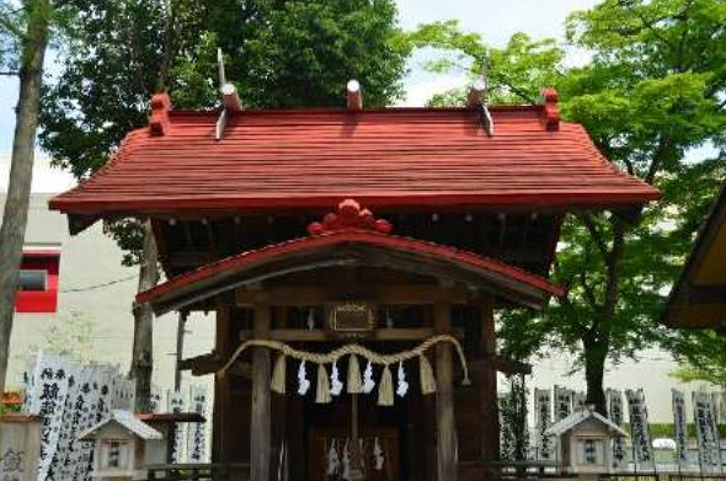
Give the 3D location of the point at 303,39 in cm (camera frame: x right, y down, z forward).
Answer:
(-152, -510, 1947)

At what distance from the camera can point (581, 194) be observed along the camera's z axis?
385 inches

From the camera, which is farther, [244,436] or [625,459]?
[625,459]

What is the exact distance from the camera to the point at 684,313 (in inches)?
395

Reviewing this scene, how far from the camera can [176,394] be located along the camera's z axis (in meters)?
19.0

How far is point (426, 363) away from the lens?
887 centimetres

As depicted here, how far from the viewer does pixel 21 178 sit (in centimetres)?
1193

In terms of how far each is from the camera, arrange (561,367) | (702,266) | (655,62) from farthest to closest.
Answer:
(561,367) > (655,62) > (702,266)

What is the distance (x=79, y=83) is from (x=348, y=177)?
40.8ft

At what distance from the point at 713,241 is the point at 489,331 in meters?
3.08

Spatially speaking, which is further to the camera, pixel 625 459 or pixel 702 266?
pixel 625 459

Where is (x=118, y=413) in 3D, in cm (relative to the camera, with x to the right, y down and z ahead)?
(-273, 194, 855)

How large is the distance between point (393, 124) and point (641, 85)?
16.8 ft

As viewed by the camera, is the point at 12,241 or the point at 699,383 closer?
the point at 12,241

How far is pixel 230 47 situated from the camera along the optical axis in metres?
20.6

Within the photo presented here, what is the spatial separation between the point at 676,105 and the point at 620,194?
22.5 ft

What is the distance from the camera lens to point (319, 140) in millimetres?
12482

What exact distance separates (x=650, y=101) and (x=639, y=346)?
556cm

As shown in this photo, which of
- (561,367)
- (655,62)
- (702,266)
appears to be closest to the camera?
(702,266)

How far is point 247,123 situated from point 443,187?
14.5 feet

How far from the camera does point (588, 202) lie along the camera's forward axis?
387 inches

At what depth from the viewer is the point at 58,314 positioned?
3041cm

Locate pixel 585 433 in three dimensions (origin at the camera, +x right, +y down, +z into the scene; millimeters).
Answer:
(2437, 2120, 8451)
